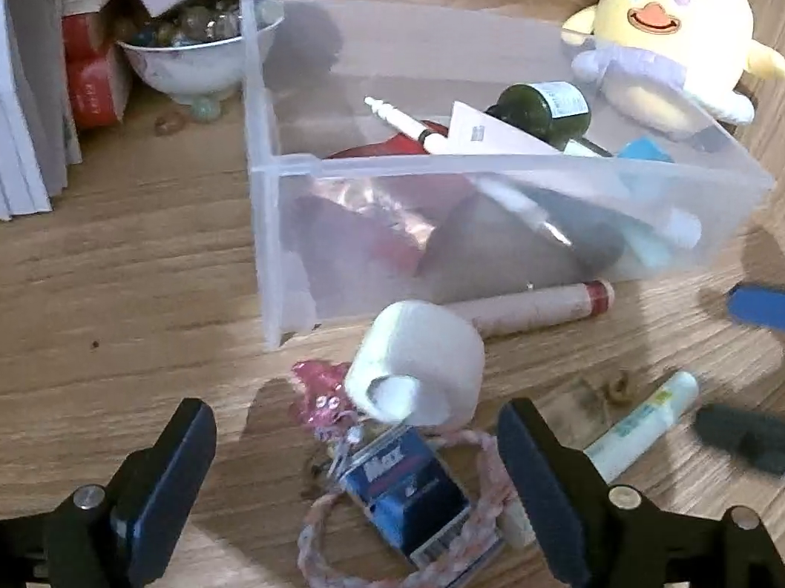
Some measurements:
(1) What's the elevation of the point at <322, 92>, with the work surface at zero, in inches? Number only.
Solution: 0.7
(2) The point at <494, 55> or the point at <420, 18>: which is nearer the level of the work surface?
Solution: point at <494, 55>
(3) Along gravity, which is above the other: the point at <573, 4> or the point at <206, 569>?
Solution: point at <573, 4>
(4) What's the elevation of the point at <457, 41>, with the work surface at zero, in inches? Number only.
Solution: 2.2
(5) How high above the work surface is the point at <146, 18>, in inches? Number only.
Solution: 2.6
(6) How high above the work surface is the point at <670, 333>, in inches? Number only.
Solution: 0.0
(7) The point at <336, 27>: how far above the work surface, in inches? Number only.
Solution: 2.4
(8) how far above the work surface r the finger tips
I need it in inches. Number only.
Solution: 0.7
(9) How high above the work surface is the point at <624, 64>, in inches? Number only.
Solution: 2.3
